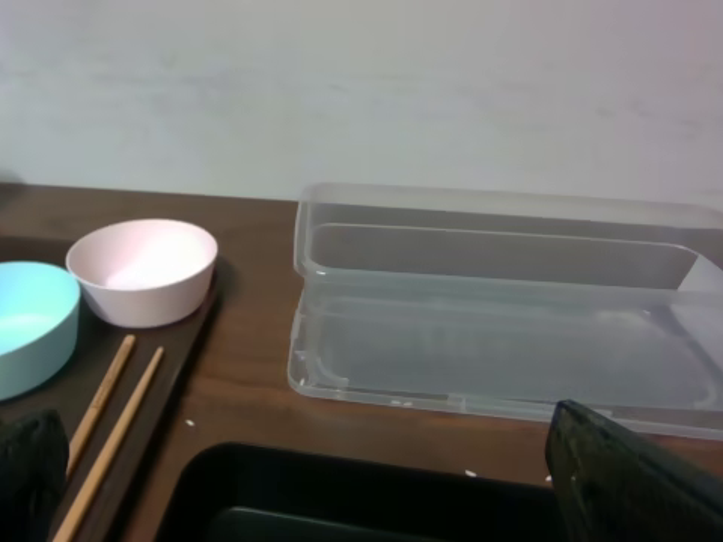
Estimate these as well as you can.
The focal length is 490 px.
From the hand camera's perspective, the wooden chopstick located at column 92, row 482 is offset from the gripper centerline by 143 millimetres down.
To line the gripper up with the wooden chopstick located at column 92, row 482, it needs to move 111 millimetres to the left.
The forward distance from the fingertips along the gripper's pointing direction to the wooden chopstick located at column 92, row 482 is 118 millimetres.
